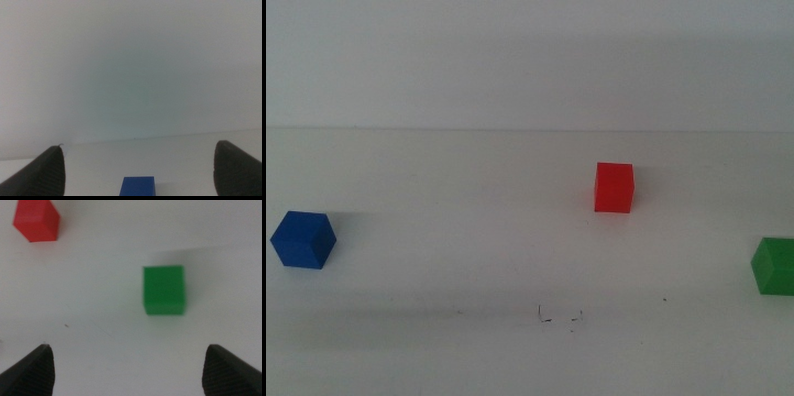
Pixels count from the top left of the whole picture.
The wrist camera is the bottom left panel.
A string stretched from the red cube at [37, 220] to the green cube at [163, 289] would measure 214mm.
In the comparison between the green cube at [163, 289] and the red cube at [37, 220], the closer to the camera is the green cube.
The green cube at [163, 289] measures 49mm across.
